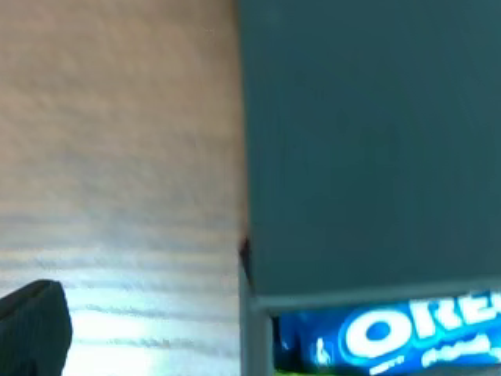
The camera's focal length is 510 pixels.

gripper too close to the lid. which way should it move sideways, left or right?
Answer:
left
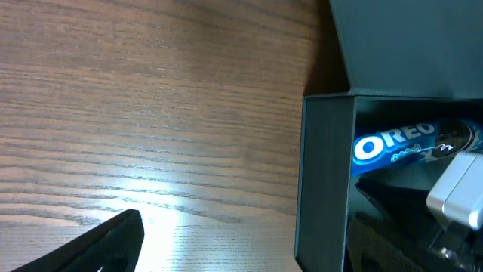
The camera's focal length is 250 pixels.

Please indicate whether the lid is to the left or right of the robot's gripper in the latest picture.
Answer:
right
